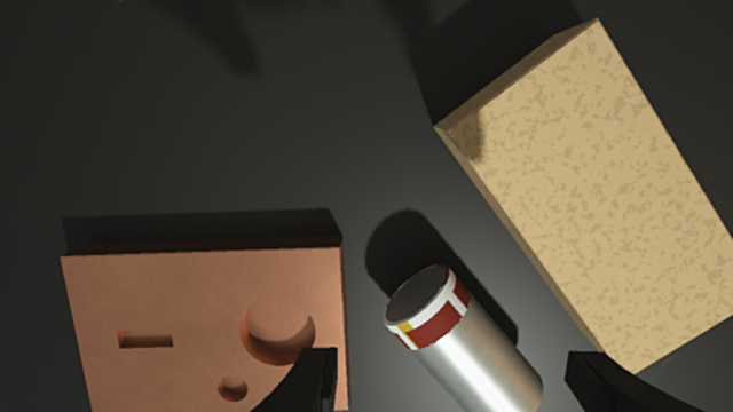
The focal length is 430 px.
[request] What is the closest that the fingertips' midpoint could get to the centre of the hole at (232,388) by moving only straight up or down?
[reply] 9.5 cm
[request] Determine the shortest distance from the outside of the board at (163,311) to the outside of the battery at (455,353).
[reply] 1.5 cm
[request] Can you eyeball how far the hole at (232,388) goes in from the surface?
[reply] 0.5 cm
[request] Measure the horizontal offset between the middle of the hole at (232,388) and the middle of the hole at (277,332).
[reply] 3.3 cm
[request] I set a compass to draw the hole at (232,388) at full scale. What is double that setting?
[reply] 1.3 cm
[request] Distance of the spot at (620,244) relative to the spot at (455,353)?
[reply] 6.7 cm
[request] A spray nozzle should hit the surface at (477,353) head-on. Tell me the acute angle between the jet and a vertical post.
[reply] 21 degrees
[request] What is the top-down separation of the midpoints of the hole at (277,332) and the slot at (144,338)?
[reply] 5.4 cm
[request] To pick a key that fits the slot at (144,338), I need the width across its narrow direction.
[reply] 0.8 cm
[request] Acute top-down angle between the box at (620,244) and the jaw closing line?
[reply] 52 degrees
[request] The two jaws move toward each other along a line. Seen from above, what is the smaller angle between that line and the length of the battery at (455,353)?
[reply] 49 degrees
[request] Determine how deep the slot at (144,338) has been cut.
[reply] 0.4 cm
